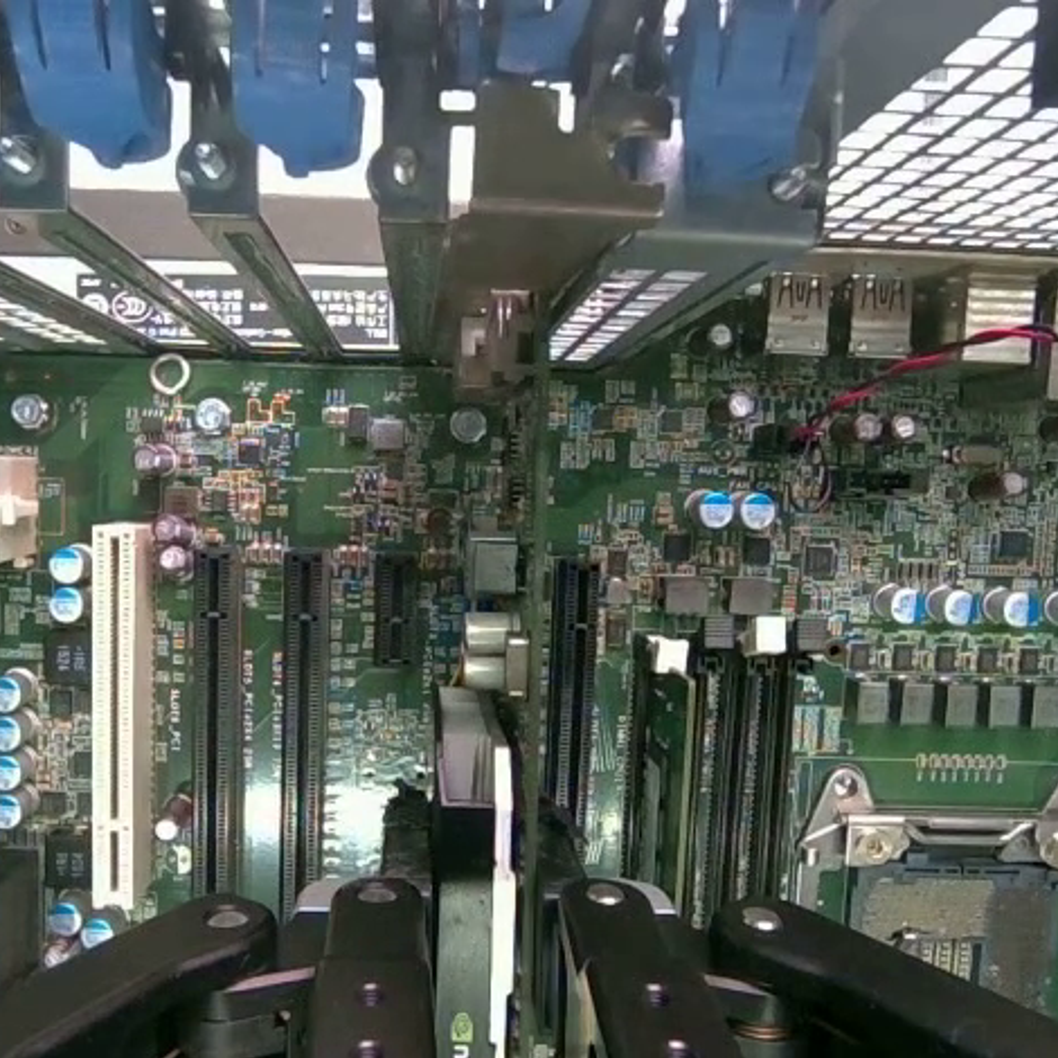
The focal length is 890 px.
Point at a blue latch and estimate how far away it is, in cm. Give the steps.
Location: (296, 79)
Opposite edges: (235, 90), (357, 85)
Size in pixels = √((357 − 235)² + (90 − 85)²) = 122 px
Actual size ≈ 1.1 cm
Distance = focal length × actual size / size in pixels = 890 × 1.1 / 122 = 8.0 cm
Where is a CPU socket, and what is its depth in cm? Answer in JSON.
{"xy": [953, 892], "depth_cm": 21.0}
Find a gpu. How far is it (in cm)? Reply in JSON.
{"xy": [473, 825], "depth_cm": 12.4}
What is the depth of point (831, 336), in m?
0.19
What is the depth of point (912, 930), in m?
0.21
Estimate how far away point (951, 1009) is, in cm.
8.3
